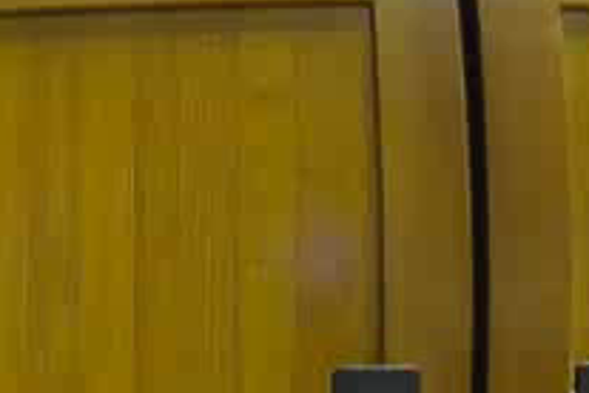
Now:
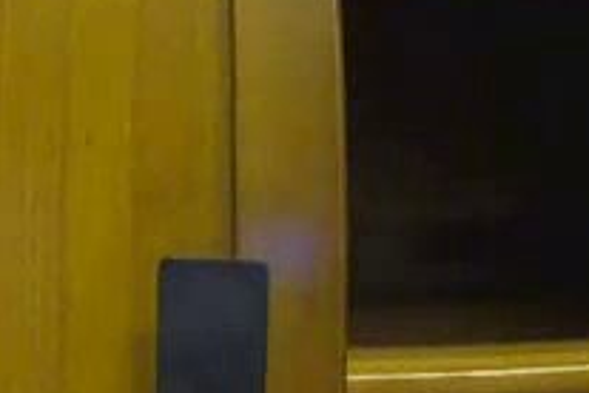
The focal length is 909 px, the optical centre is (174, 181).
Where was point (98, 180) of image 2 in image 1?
[266, 293]
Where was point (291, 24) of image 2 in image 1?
[429, 158]
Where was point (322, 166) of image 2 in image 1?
[455, 280]
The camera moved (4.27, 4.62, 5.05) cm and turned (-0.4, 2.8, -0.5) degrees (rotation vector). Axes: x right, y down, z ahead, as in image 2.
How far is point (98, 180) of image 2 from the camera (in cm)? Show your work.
In image 1: (266, 293)
Lens distortion: too large to triangulate
Depth ≈ 29.2 cm
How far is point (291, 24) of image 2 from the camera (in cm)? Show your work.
In image 1: (429, 158)
Lens distortion: too large to triangulate
Depth ≈ 29.0 cm
